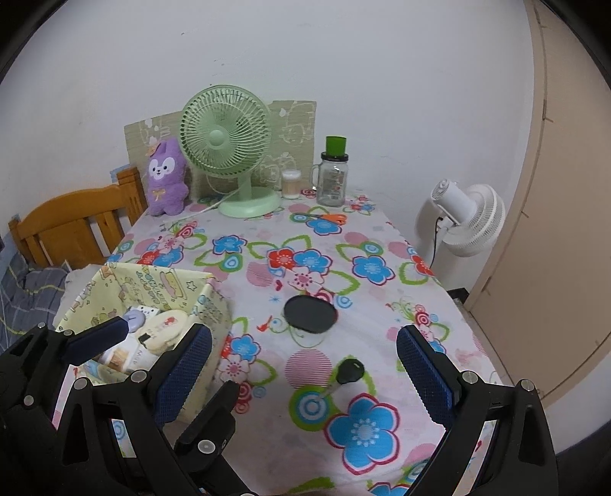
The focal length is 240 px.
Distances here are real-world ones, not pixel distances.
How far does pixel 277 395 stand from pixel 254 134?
446 millimetres

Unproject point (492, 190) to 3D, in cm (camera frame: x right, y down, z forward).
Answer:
(63.7, -23.9, 57.4)

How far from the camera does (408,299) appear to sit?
0.36 metres

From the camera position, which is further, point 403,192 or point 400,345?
point 403,192

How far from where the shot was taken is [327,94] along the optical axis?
546 millimetres

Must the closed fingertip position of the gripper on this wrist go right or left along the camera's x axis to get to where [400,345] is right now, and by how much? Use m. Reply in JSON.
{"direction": "right", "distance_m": 0.047}

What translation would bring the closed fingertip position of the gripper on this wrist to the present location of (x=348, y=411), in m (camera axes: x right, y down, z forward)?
(0.049, 0.131, 0.091)

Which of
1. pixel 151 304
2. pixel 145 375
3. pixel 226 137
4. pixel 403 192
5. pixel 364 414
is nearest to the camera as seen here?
pixel 145 375

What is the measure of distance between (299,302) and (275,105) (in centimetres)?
54.6

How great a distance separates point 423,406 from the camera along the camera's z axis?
21.4 cm

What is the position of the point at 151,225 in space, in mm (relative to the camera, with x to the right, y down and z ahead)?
(-412, -96, 538)

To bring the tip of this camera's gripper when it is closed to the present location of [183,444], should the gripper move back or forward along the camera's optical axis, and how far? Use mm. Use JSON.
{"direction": "back", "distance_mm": 68}

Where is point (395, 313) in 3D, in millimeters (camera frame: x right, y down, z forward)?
(139, 80, 333)

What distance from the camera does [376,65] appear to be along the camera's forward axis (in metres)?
0.49

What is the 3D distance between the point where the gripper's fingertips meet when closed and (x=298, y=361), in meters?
0.17

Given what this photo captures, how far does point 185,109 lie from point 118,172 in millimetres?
365

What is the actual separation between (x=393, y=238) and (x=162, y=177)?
0.61 metres

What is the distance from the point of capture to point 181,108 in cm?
50.1

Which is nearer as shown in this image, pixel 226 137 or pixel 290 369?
pixel 290 369

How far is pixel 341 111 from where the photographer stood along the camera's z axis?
1.911 ft

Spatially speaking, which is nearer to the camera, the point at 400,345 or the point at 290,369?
the point at 400,345

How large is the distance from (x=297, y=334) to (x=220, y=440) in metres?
0.23

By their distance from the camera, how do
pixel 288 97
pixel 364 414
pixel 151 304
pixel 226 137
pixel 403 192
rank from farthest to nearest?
pixel 403 192 > pixel 288 97 > pixel 226 137 > pixel 151 304 > pixel 364 414

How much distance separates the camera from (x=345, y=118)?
0.60 m

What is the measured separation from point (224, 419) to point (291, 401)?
0.561 feet

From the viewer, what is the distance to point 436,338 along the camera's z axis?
0.29 m

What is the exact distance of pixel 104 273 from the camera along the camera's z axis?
249 millimetres
